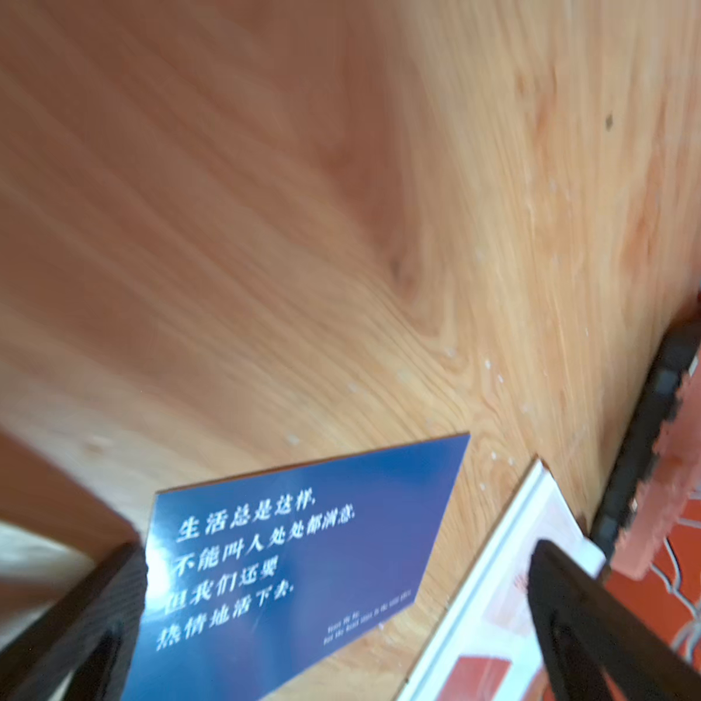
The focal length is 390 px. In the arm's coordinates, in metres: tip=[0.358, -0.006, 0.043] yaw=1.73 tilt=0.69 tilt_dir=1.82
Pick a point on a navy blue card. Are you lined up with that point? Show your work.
Navy blue card: at (290, 556)
Spot straight below the gripper: (273, 492)
Gap right in the picture: about 0.003 m
Gap up in the picture: about -0.029 m
Picture right, in the arm's axes = (cos(yaw), sin(yaw)) = (cos(1.73), sin(1.73)) = (-0.159, 0.987)
Picture up, in the arm's axes = (-sin(yaw), cos(yaw)) = (-0.987, -0.159)
Move = gap right * picture right + gap up * picture up = 0.003 * (-0.159, 0.987) + (-0.029) * (-0.987, -0.159) = (0.028, 0.008) m
New position = tip + move = (0.358, -0.006) + (0.028, 0.008) = (0.386, 0.002) m
Length of the move = sqrt(0.028^2 + 0.008^2) = 0.029 m
Lined up (within 0.02 m)? 0.029 >= 0.02, so no
